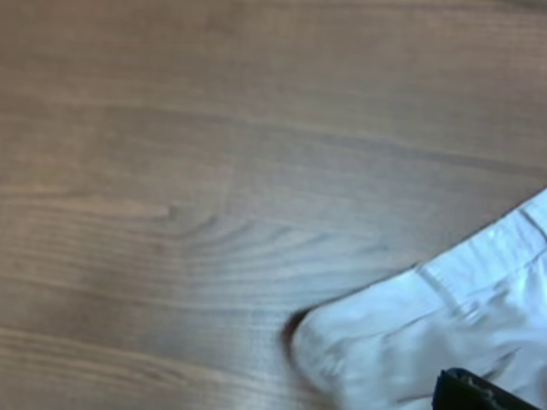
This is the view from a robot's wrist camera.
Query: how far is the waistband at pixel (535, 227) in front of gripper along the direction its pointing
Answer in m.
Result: 0.296 m.
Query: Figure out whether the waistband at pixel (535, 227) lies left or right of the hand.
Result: Right.
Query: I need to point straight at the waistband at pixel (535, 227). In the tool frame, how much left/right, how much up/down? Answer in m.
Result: Right: 0.282 m / down: 0.119 m.
